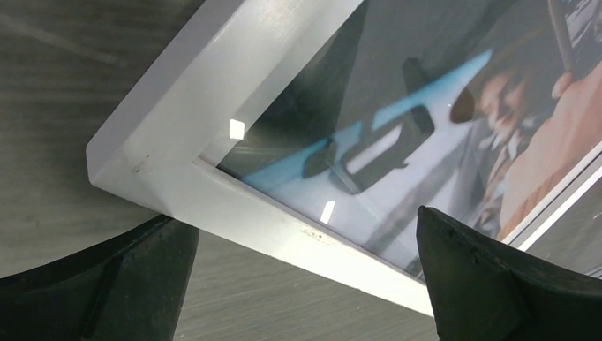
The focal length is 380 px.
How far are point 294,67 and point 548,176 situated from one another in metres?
0.25

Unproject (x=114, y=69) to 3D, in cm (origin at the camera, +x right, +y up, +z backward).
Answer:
(-5.3, 2.9, -10.9)

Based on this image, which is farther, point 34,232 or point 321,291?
point 321,291

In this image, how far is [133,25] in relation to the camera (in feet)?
0.34

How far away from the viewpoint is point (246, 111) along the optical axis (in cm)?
12.7

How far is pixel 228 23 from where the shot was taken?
101 mm

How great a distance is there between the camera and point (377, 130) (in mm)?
162

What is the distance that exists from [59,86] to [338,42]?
3.32 inches

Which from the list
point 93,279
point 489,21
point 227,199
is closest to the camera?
point 93,279

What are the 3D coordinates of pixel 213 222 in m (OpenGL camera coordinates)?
(-0.032, -0.019, -0.140)

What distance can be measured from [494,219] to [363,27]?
0.673ft

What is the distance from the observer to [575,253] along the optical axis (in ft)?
1.71

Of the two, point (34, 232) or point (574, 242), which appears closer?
point (34, 232)

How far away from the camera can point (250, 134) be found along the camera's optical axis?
0.437 feet

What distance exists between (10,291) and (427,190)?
0.18m

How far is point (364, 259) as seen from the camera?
0.20 m

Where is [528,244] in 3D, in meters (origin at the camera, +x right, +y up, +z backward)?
(0.205, -0.066, -0.336)

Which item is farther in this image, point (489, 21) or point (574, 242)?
point (574, 242)

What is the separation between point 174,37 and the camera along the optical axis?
0.11 m

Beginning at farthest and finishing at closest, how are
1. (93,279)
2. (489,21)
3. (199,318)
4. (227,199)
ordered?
(199,318)
(489,21)
(227,199)
(93,279)

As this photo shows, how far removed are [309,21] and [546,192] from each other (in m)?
0.27

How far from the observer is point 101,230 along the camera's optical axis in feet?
0.45

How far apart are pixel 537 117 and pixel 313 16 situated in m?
0.18
